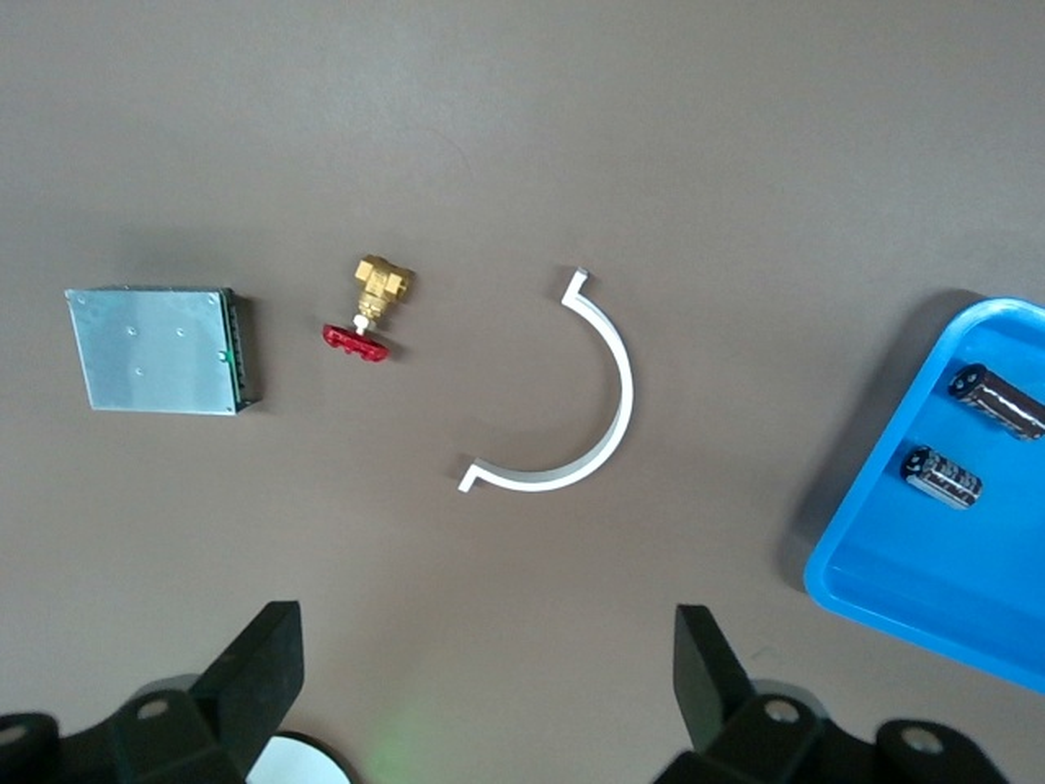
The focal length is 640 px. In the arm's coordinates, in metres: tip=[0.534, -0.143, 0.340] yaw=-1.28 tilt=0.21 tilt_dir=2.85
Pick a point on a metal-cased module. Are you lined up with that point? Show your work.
Metal-cased module: at (160, 350)
Where the gripper would land: (564, 364)
Gap right in the picture ≈ -0.315 m
Gap up in the picture ≈ 0.018 m
Picture right, in the arm's axes = (cos(yaw), sin(yaw)) = (cos(-1.28), sin(-1.28)) = (0.287, -0.958)
Picture up, in the arm's axes = (-sin(yaw), cos(yaw)) = (0.958, 0.287)
Move = gap right · picture right + gap up · picture up = -0.315 · (0.287, -0.958) + 0.018 · (0.958, 0.287) = (-0.073, 0.307) m
New position = tip + move = (0.534, -0.143) + (-0.073, 0.307) = (0.461, 0.164) m
Distance to move = √((-0.073)² + 0.307²) = 0.316 m
Lined up (within 0.02 m)? 0.316 ≥ 0.02, so no
